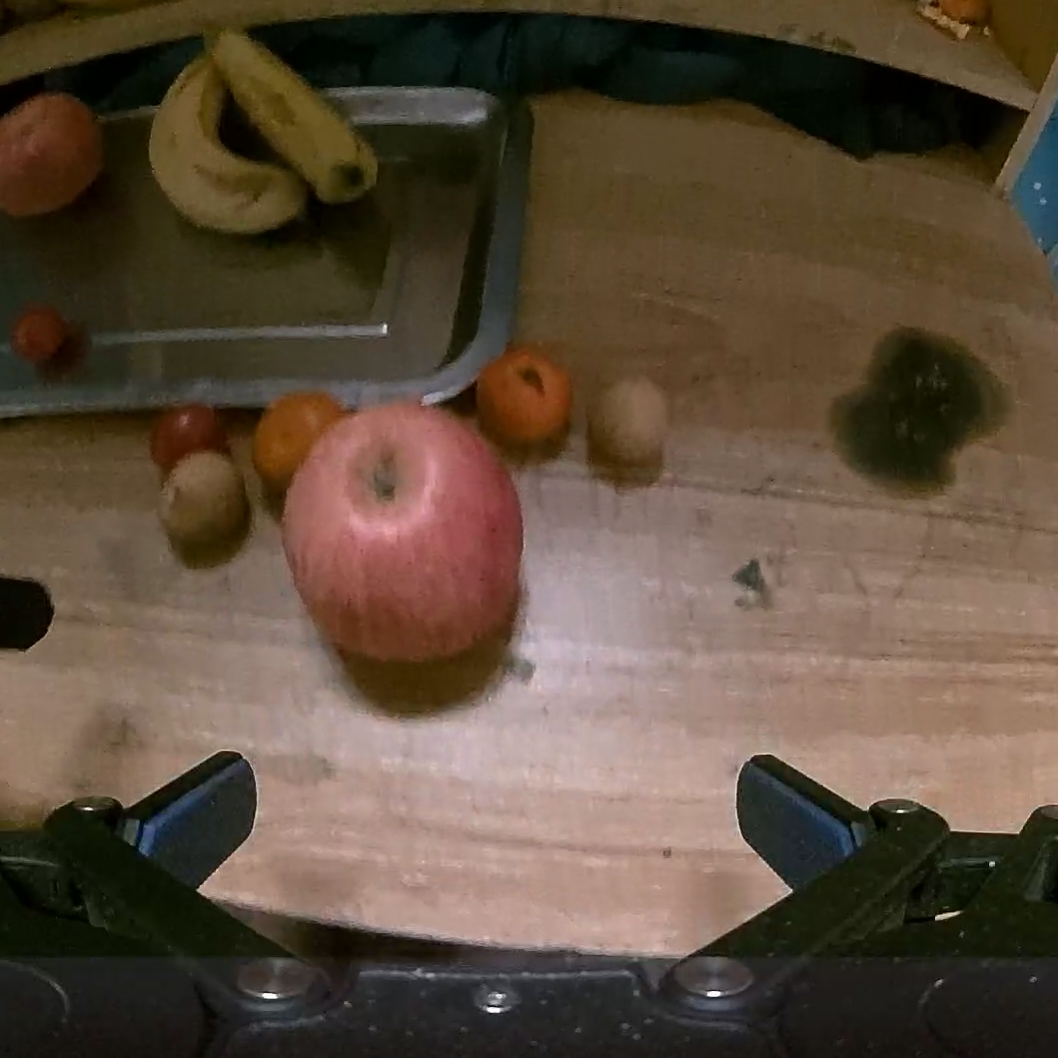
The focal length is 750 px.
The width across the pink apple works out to 6 cm.
